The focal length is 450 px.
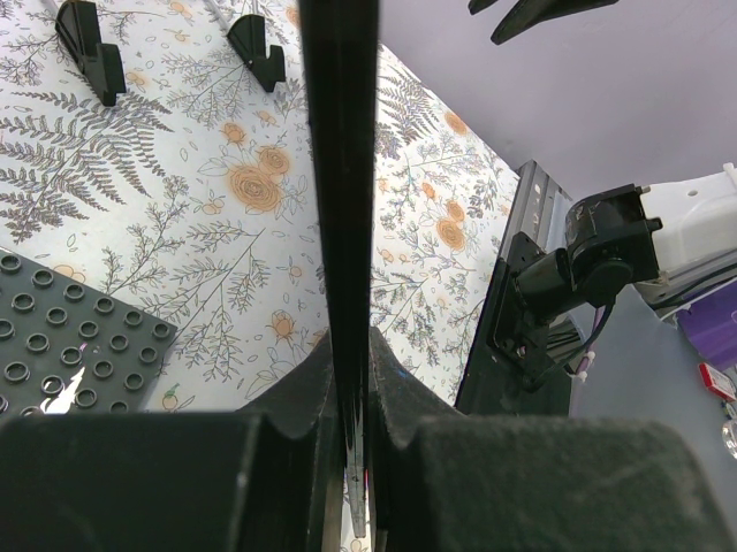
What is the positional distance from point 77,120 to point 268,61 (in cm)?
17.8

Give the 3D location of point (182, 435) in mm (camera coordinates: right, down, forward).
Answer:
(-13, 12, 34)

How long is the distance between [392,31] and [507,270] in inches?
14.91

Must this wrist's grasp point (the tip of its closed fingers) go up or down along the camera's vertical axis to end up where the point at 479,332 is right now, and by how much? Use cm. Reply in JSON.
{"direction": "down", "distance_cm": 3.2}

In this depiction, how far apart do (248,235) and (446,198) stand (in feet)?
0.861

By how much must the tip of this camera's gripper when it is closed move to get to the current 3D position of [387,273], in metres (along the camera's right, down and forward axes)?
(0.026, -0.024, 0.250)

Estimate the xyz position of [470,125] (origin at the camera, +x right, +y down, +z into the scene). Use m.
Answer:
(0.168, -0.234, 0.683)

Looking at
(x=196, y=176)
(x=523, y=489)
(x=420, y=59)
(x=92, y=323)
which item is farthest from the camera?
(x=420, y=59)

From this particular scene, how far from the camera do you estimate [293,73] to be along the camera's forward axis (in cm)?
46.2

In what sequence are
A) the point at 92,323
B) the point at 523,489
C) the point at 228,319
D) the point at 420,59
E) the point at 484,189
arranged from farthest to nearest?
the point at 420,59 → the point at 484,189 → the point at 228,319 → the point at 92,323 → the point at 523,489

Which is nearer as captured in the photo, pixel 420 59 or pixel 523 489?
pixel 523 489

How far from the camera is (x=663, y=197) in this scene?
383mm

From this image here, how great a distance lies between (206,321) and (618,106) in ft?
2.000

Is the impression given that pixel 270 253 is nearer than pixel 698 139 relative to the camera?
Yes

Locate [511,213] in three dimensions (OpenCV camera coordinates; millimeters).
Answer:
(199, -87, 587)

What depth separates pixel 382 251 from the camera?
41.0cm

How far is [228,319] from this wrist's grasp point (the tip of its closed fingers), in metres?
0.167

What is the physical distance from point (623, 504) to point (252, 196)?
349 millimetres

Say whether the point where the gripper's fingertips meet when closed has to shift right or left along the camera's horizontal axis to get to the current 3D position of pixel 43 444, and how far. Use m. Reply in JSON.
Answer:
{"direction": "left", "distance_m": 0.022}

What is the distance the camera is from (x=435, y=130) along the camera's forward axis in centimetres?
58.0

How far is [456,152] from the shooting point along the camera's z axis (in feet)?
1.908

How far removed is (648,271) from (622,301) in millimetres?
297

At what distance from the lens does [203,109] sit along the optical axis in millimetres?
367

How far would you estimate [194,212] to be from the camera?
12.49 inches

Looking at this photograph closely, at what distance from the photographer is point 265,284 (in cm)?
32.2

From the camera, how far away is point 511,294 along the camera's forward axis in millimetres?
480

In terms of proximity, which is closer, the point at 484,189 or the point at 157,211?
the point at 157,211
